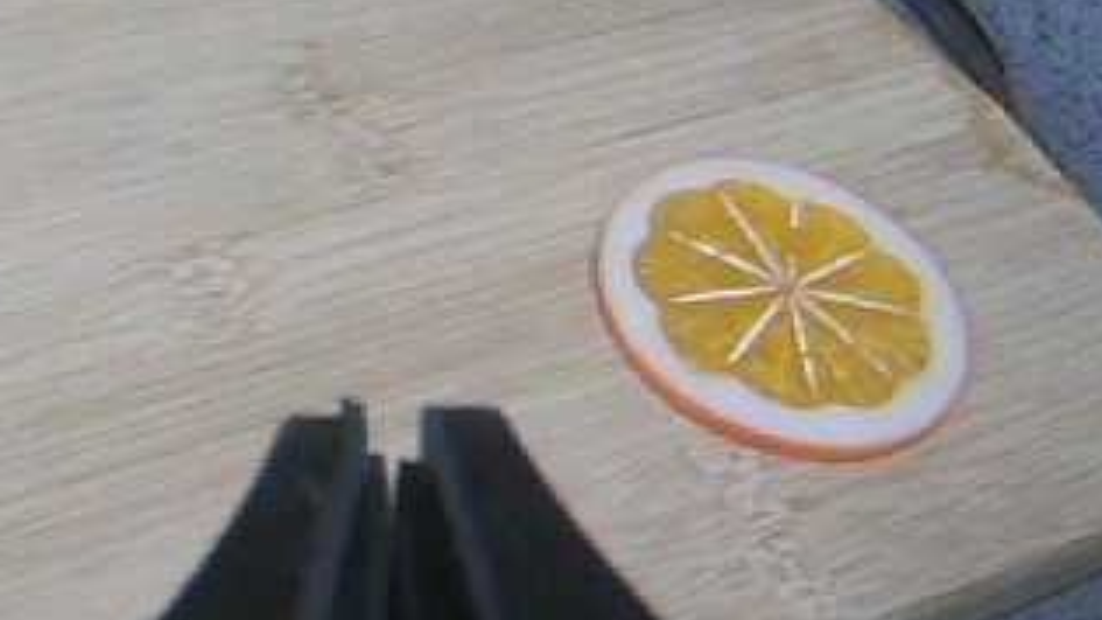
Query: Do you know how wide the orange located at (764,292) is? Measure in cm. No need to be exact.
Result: 6
